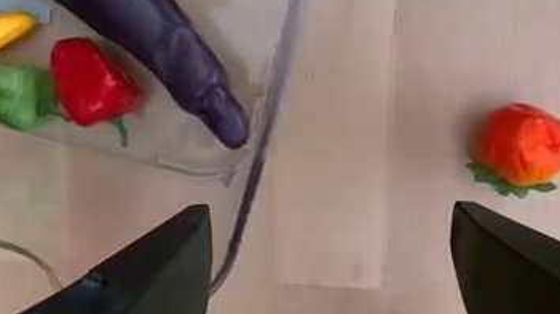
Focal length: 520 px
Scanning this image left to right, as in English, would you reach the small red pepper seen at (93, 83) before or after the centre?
before
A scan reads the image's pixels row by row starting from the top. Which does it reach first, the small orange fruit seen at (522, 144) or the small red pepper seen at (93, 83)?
the small red pepper
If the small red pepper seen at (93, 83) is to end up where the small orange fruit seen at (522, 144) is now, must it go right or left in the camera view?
right
